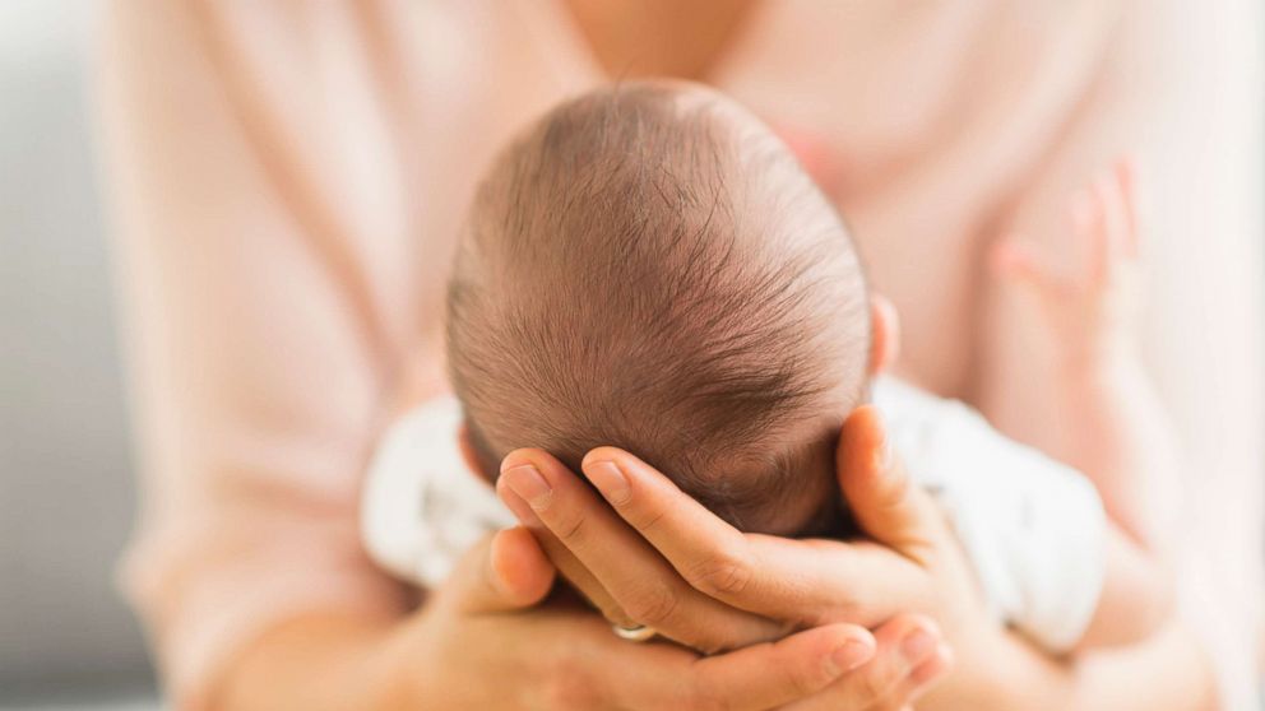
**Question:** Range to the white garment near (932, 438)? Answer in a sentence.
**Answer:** Seen from the camera, the white garment near (932, 438) lies at a depth of 51.1 cm.

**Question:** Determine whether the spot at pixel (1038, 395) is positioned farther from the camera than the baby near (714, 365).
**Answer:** yep

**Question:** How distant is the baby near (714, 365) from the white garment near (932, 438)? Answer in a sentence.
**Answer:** Measured in 3D, the distance from the white garment near (932, 438) to the baby near (714, 365) is 12.1 cm.

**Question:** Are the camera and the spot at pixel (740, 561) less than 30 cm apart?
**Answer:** nope

